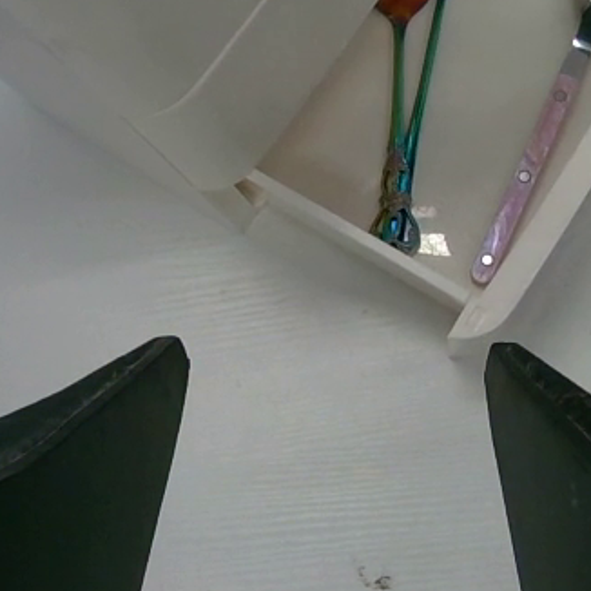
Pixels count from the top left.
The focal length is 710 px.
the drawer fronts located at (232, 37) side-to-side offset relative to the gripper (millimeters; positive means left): 38
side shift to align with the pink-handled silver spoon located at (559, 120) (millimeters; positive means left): -104
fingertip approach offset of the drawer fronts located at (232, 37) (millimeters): 132
